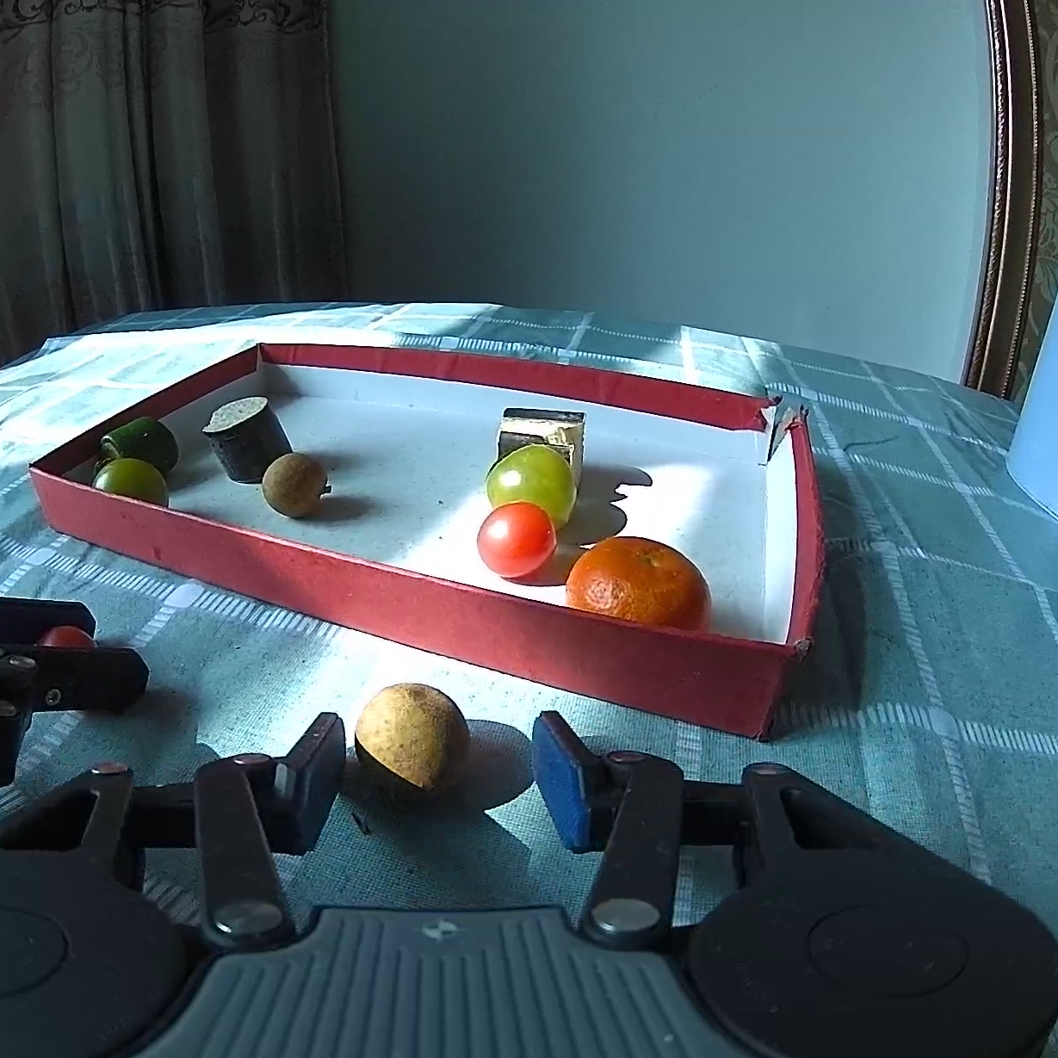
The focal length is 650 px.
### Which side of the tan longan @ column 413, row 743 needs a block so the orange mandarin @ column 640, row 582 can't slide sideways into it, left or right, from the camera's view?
Right

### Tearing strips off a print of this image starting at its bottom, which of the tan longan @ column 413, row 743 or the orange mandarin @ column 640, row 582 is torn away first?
The tan longan

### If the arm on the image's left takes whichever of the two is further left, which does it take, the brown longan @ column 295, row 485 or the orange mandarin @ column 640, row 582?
The brown longan

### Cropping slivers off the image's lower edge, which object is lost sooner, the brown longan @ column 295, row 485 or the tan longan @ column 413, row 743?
The tan longan

